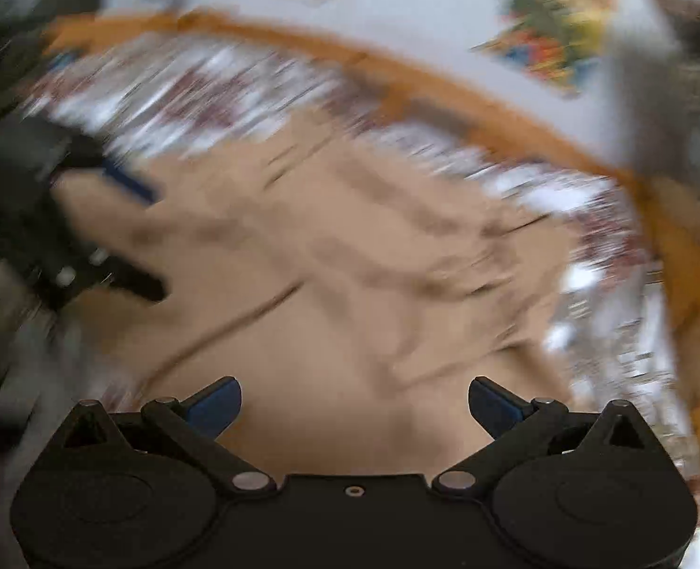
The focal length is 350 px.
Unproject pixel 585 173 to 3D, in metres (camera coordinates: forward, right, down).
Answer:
(0.567, 0.470, -0.228)

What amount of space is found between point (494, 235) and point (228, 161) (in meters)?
0.37

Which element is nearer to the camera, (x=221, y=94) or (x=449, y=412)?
(x=449, y=412)

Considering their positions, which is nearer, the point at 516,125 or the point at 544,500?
the point at 544,500

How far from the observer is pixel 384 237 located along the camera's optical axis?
0.39m

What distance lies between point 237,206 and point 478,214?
30.9cm

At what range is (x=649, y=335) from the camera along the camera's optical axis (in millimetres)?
319

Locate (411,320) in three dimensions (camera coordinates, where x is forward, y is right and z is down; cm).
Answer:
(32.3, 5.7, 3.3)

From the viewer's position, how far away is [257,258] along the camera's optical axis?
0.33 meters

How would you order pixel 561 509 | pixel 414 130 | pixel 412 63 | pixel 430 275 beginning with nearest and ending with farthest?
pixel 561 509 → pixel 430 275 → pixel 412 63 → pixel 414 130

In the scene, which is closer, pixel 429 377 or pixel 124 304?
pixel 124 304

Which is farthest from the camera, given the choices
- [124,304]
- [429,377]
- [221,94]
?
[221,94]

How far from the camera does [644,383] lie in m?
0.27

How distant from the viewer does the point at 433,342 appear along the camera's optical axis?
308 mm

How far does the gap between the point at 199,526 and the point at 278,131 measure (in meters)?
0.57

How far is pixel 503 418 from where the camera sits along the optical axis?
0.10m

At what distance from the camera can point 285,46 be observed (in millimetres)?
644

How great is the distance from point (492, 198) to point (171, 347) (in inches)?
17.80

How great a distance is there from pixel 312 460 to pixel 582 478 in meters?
0.17

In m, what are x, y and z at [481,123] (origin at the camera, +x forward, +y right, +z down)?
(0.606, 0.255, -0.318)

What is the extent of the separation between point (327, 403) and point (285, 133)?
0.45 metres

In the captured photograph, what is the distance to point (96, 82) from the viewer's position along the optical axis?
0.40 m

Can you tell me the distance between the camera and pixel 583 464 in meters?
0.05
